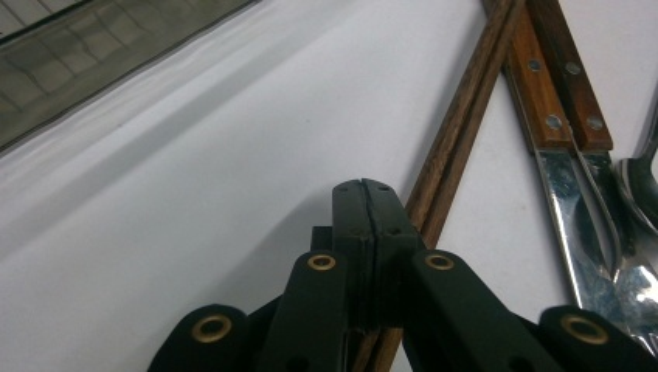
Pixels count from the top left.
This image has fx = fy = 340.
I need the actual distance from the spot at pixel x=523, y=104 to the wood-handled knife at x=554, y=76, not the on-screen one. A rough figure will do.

2 cm

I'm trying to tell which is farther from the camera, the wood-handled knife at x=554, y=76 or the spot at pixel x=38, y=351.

The wood-handled knife at x=554, y=76

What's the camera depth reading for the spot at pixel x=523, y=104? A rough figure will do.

14 cm

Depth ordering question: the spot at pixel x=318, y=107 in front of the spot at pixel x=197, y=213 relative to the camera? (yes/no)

No

